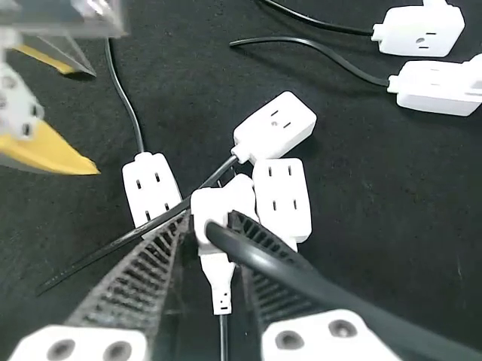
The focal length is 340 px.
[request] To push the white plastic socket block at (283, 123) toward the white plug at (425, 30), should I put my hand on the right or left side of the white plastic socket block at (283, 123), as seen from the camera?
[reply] left
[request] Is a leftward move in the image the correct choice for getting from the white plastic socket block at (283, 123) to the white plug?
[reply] no
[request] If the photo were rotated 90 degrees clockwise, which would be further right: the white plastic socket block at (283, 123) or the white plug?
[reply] the white plug
